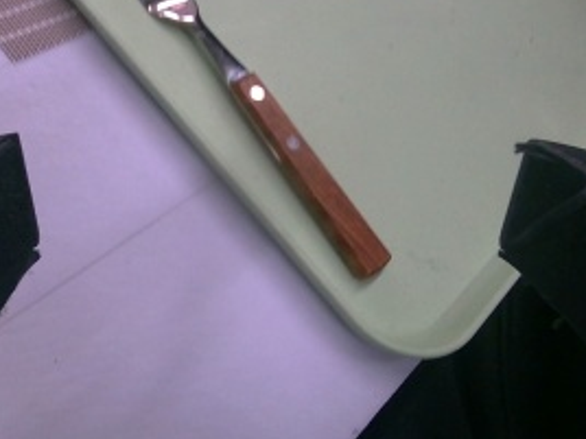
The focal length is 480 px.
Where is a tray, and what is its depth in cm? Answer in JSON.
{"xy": [440, 49], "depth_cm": 26.1}
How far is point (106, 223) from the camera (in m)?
0.18
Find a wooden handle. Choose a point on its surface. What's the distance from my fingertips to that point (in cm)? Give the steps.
Where the fingertips would meet: at (257, 176), depth ≈ 10.8 cm
Wooden handle: at (357, 243), depth ≈ 18.9 cm
Ahead = object depth − fingertip depth = 18.9 − 10.8 = 8.1 cm
Right of the fingertips ≈ 4.4 cm
Down from the fingertips ≈ 2.3 cm
Straight-line distance = √(ahead² + right² + down²) = √(8.1² + 4.4² + 2.3²) = 9.5 cm
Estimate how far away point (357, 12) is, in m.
0.26
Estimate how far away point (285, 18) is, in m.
0.24
